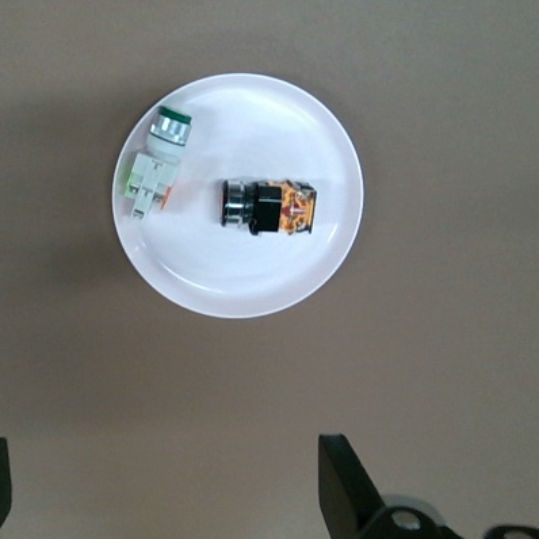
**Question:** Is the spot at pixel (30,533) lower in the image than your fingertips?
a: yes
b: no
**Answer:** a

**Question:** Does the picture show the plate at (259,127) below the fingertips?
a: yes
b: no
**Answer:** b

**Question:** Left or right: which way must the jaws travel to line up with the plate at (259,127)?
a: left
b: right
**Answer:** b

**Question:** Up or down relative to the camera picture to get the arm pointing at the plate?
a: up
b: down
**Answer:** a

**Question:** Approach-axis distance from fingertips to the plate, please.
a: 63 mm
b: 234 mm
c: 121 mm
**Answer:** b

